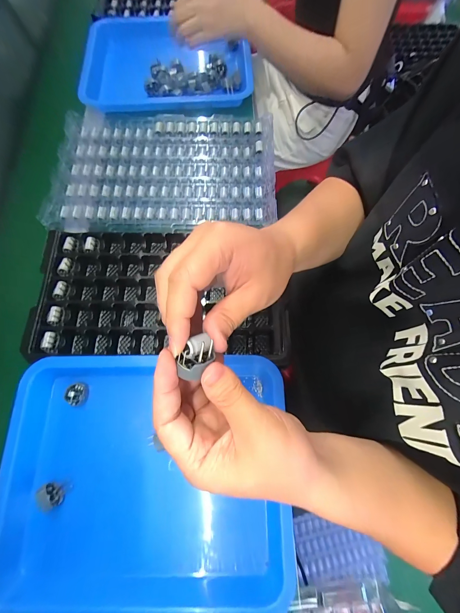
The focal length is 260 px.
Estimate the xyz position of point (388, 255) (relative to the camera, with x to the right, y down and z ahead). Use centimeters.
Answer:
(16.7, -5.3, 27.0)

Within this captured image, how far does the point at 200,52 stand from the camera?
1.657 feet

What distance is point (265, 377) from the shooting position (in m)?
0.338

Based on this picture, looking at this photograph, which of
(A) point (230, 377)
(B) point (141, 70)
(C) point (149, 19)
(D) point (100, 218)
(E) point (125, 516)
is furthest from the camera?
(B) point (141, 70)

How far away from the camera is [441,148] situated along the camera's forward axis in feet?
0.695

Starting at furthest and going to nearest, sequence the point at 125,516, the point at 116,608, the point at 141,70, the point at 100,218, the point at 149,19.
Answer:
the point at 141,70
the point at 149,19
the point at 100,218
the point at 125,516
the point at 116,608

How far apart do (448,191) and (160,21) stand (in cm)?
71.7

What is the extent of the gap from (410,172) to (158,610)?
1.628 ft

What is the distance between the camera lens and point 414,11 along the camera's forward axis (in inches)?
37.90

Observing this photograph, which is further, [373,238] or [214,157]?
[214,157]

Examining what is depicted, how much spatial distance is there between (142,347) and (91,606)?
269 mm

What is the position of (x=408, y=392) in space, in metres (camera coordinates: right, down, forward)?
(0.157, 0.076, 0.225)

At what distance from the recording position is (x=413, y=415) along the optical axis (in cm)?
21.8

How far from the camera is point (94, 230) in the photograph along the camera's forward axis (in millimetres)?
393

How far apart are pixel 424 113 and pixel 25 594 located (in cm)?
61.4

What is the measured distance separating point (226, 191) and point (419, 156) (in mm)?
275

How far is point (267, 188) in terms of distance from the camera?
427mm

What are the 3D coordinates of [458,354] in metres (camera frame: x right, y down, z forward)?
(0.168, 0.036, 0.190)

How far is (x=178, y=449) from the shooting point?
0.545ft

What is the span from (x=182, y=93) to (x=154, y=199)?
25.2 centimetres

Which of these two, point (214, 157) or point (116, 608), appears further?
point (214, 157)

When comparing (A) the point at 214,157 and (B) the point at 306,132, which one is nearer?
(A) the point at 214,157

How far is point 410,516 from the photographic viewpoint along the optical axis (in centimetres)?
22.0
